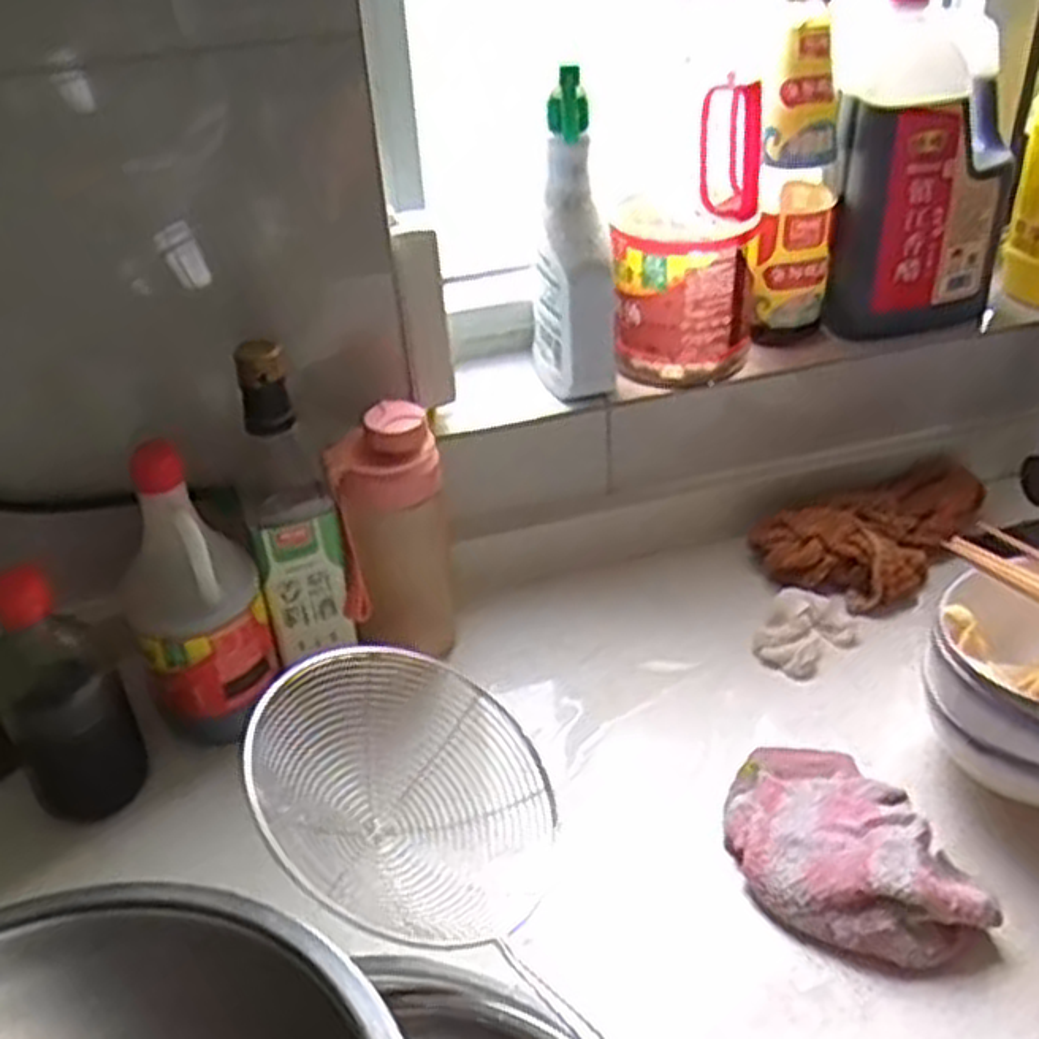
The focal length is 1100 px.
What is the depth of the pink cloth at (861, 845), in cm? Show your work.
Edge pixels: (751, 752), (935, 968)
True span ≈ 16.8 cm
Apparent span = √((935 - 751)² + (968 - 752)²) = 284 px
Depth = focal length · true span / apparent span = 1100 · 16.8 / 284 = 65.1 cm
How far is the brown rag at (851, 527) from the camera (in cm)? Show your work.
Edge pixels: (760, 569), (986, 493)
True span ≈ 19.1 cm
Apparent span = √((986 - 760)² + (569 - 493)²) = 238 px
Depth = focal length · true span / apparent span = 1100 · 19.1 / 238 = 88.3 cm
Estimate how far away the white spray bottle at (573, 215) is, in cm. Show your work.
Edge pixels: (567, 64), (576, 401)
True span ≈ 24.1 cm
Apparent span = √((576 - 567)² + (401 - 64)²) = 337 px
Depth = focal length · true span / apparent span = 1100 · 24.1 / 337 = 78.7 cm
